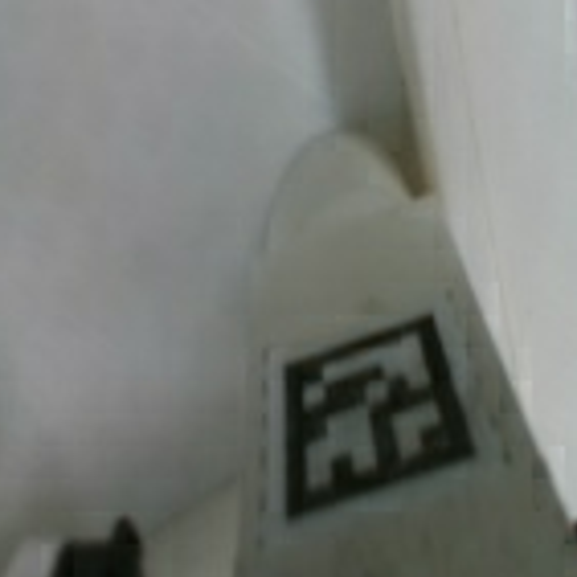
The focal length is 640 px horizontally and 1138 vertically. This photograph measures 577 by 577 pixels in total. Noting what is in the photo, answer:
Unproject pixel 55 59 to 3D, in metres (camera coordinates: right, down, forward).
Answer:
(-0.047, -0.026, 0.131)

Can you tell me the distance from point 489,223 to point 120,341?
7.9cm

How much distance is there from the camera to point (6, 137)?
134 millimetres

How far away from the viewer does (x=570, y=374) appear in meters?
0.120

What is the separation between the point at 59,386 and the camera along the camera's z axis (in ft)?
0.476

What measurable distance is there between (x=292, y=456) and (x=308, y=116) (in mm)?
65

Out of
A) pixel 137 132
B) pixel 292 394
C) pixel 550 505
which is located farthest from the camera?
pixel 137 132

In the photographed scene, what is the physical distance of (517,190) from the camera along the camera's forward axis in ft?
0.368

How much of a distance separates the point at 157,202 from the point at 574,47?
0.272 feet

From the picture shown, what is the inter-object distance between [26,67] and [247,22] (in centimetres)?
4.5

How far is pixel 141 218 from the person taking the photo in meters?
0.138

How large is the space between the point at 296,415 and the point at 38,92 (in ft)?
0.256

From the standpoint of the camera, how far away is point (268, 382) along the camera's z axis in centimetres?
9.0

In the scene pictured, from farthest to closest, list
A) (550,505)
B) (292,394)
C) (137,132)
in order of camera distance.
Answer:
1. (137,132)
2. (292,394)
3. (550,505)

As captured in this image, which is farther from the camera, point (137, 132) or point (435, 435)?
point (137, 132)

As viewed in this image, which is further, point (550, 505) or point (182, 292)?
point (182, 292)

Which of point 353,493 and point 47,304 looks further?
point 47,304

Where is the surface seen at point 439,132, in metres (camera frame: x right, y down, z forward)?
(0.026, -0.015, 0.110)

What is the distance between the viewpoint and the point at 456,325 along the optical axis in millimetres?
85

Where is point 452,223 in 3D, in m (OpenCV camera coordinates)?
(0.029, -0.007, 0.113)

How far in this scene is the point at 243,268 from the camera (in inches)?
5.54

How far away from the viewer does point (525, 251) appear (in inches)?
4.51

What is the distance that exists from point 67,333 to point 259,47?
0.055 meters
